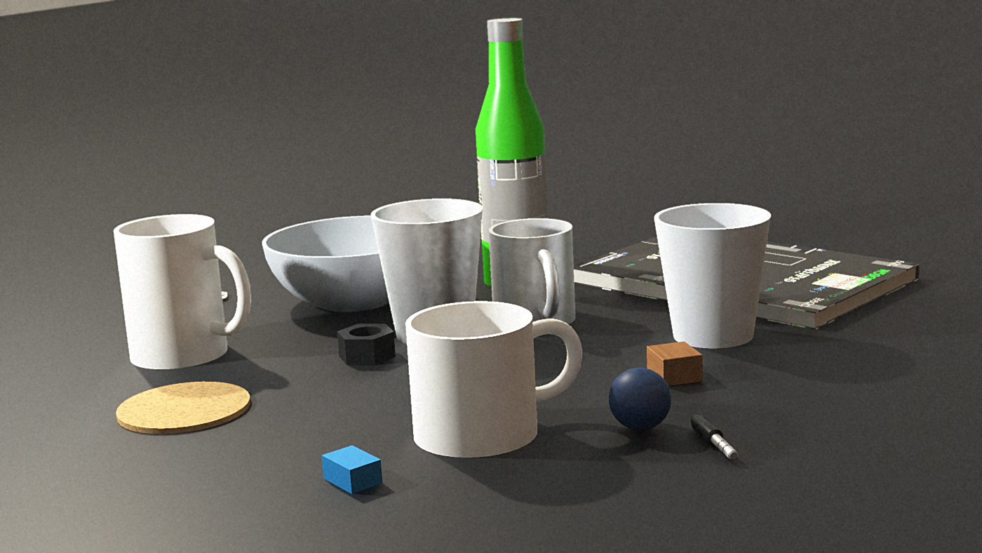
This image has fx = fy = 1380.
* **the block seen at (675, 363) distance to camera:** 95.8 cm
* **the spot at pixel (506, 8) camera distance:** 426.5 cm
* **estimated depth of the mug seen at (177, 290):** 104.0 cm
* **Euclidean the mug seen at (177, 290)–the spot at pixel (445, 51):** 218.2 cm
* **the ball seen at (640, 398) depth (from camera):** 86.4 cm
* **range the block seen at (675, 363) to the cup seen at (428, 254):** 21.0 cm
